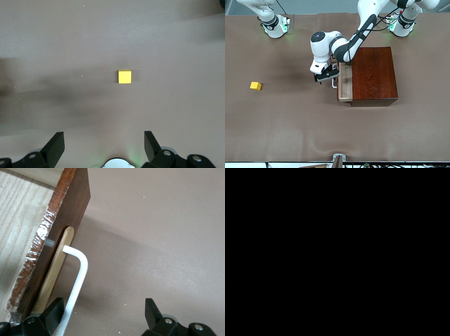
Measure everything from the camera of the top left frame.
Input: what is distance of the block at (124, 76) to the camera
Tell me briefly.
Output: 54.5 cm or so.
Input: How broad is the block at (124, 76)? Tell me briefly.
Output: roughly 5.3 cm
